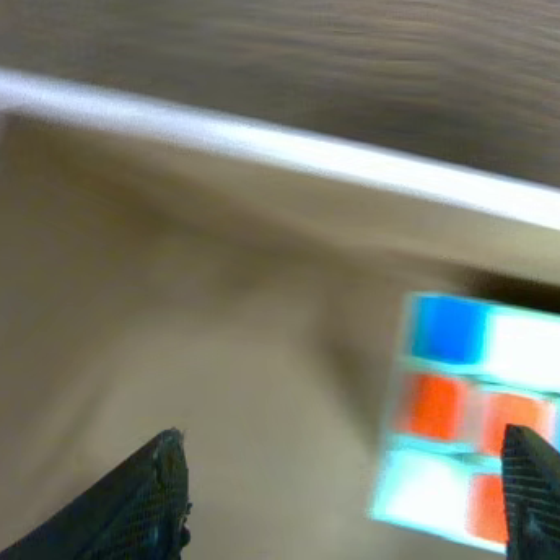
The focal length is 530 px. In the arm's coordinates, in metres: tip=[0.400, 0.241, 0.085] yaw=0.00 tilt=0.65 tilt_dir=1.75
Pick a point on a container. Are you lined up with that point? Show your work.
Container: pixel (147, 259)
Where the gripper would land if lowered vertically: (365, 420)
Error right in the picture ≈ -0.085 m
Error up in the picture ≈ 0.059 m
Picture right, in the arm's axes = (cos(yaw), sin(yaw)) = (cos(0.00), sin(0.00)) = (1.000, 0.000)
Picture up, in the arm's axes = (-sin(yaw), cos(yaw)) = (0.000, 1.000)
Move = error right × picture right + error up × picture up = -0.085 × (1.000, 0.000) + 0.059 × (0.000, 1.000) = (-0.085, 0.059) m
Goal = tip + move = (0.400, 0.241) + (-0.085, 0.059) = (0.315, 0.300) m
Length of the move = √((-0.085)² + 0.059²) = 0.103 m
Lined up (within 0.02 m)? 0.103 ≥ 0.02, so no
